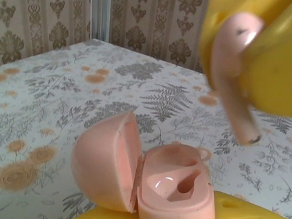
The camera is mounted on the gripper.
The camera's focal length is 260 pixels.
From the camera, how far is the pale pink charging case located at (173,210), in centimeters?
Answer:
Depth: 6.1 centimetres.
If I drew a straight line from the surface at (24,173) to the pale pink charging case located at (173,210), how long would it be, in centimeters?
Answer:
30.7 centimetres or so.
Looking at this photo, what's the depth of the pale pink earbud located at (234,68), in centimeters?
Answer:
The pale pink earbud located at (234,68) sits about 5.9 centimetres away.
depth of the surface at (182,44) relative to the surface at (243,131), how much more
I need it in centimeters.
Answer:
Close to 65.7 centimetres.
